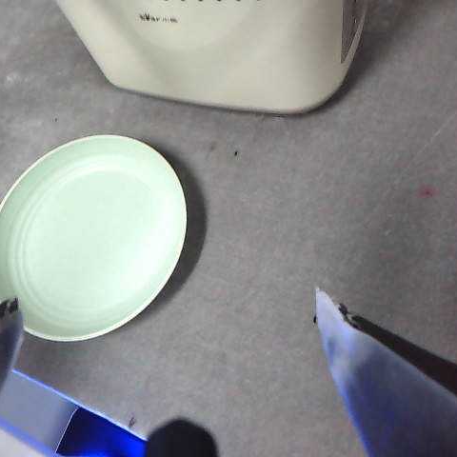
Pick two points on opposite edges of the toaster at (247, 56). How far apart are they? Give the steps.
Physical size ≈ 23.2 cm
Edges: (92, 56), (352, 56)
Size in the image = 352 - 92 = 260 px
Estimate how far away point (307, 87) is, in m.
0.345
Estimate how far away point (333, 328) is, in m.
0.122
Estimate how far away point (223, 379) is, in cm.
32.9
